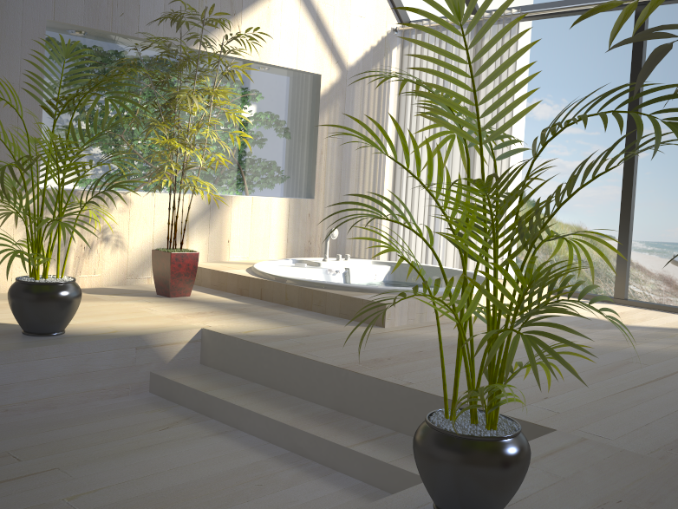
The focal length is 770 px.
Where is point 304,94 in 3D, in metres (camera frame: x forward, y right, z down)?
(5.87, -0.26, -1.24)

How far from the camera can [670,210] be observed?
14.4 metres

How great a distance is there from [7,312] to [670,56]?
13.7 meters

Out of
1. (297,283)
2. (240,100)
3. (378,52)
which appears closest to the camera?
(297,283)

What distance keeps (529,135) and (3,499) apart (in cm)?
1371

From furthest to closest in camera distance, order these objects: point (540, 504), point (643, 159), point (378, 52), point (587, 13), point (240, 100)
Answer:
point (643, 159) → point (378, 52) → point (240, 100) → point (540, 504) → point (587, 13)

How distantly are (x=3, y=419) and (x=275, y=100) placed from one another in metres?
3.31

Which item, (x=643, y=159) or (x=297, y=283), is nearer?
(x=297, y=283)

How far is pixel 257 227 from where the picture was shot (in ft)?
18.4

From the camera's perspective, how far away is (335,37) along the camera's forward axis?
5.98 metres

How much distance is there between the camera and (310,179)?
6.01 metres

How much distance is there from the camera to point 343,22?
602 centimetres

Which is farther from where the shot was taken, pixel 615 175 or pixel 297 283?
pixel 615 175

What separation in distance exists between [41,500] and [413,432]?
1.24 m

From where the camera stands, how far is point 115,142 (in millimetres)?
4771

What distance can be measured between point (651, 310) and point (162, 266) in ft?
10.4

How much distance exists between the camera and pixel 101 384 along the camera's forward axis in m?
3.30

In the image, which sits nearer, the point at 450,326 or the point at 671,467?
the point at 671,467

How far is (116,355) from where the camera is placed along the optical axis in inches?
131

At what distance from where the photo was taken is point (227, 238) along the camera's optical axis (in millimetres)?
5426

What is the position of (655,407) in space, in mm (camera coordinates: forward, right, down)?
(2713, 1108, 535)

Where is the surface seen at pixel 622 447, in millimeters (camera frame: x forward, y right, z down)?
(2260, 822, 560)

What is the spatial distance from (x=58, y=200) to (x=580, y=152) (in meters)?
13.0
